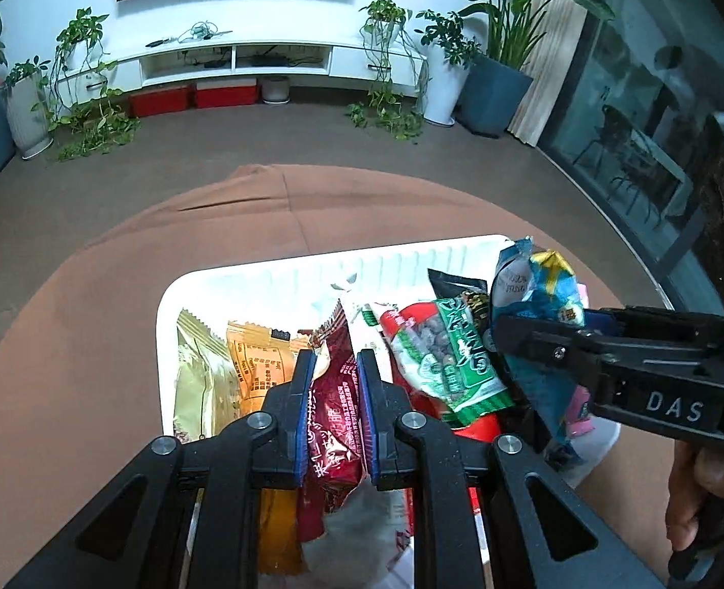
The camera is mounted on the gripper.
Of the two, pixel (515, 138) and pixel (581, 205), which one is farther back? Pixel (515, 138)
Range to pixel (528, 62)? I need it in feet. 5.3 feet
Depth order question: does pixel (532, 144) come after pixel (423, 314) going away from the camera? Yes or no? Yes
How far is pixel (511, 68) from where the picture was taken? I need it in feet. 4.9 feet
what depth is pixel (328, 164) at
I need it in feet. 4.3 feet
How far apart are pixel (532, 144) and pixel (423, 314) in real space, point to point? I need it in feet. 9.0 feet
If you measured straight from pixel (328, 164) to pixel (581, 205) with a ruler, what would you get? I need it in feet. 6.0 feet
